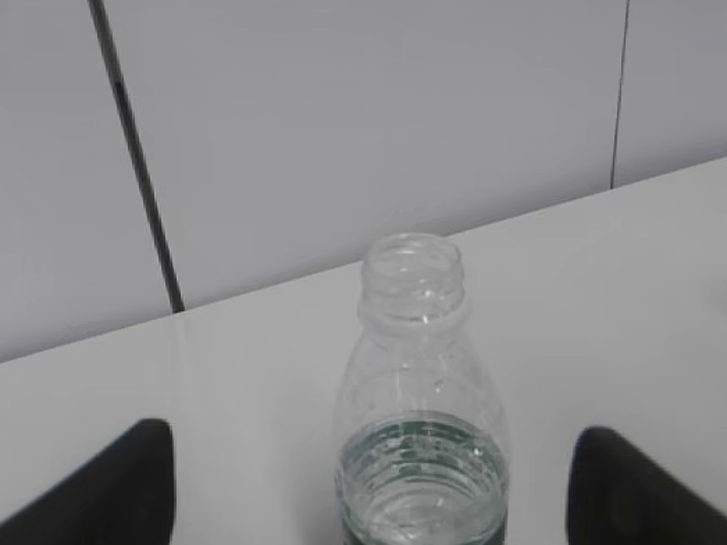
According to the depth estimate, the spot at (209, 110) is 440 mm from the camera.
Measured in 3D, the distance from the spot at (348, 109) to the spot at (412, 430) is 320 mm.
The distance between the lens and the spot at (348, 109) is 482 mm.
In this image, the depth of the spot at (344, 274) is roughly 517 mm.
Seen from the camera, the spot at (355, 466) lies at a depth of 217 mm.
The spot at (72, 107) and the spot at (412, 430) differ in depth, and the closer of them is the spot at (412, 430).
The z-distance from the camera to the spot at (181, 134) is 439 mm.
